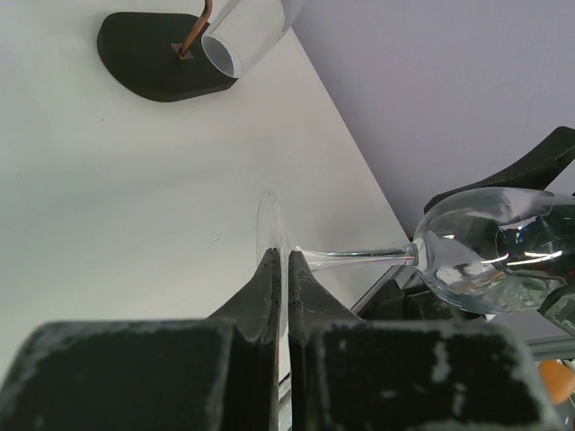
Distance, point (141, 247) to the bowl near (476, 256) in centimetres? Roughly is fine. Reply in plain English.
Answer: Somewhere around 30 centimetres.
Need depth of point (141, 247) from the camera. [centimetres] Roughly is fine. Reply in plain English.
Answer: About 35 centimetres.
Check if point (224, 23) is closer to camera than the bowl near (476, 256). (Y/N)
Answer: N
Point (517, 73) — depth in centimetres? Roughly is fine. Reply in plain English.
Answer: Around 60 centimetres.
